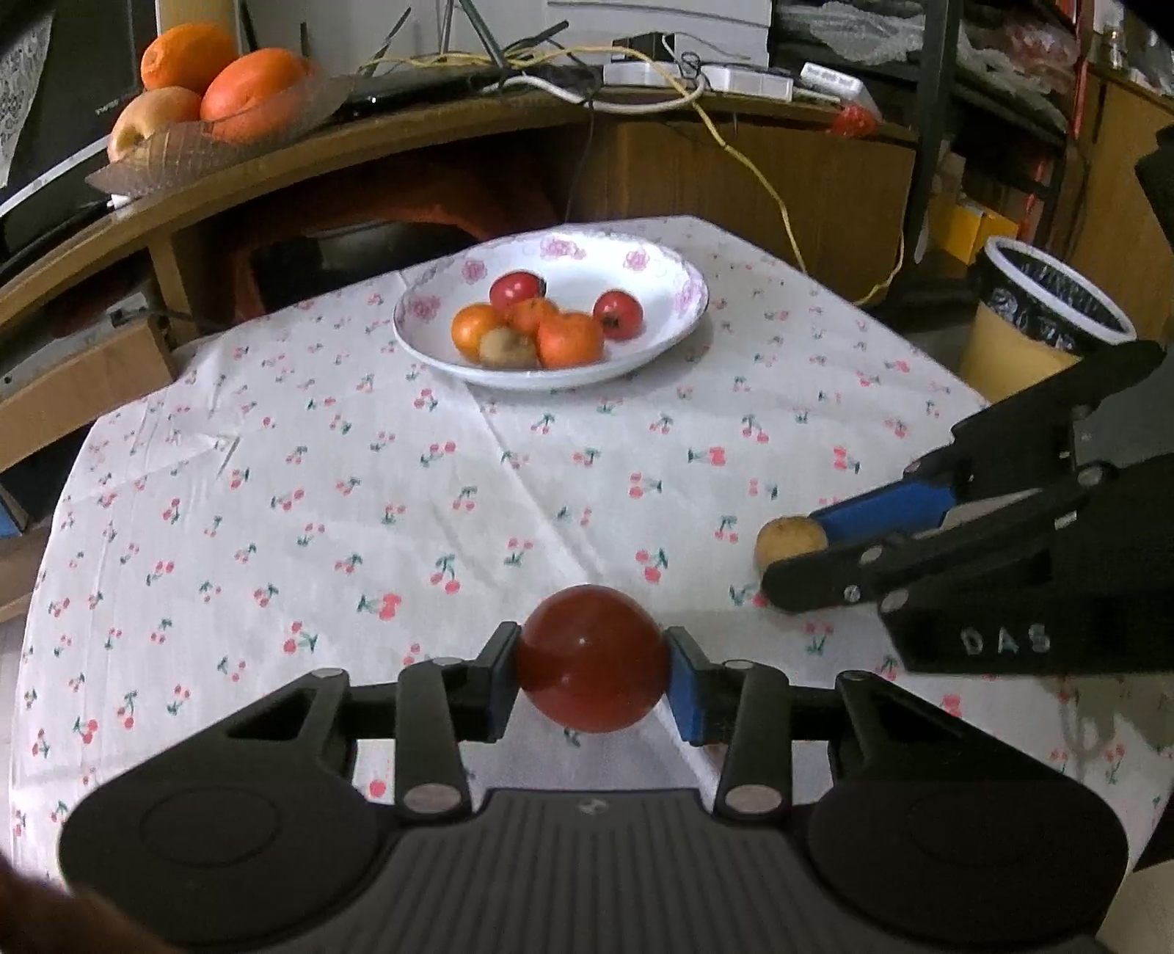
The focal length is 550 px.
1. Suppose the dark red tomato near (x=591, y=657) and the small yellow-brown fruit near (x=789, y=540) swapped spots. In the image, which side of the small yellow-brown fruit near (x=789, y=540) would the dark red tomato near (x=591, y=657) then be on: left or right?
right
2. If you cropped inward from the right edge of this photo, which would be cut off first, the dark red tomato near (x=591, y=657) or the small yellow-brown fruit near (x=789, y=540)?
the small yellow-brown fruit
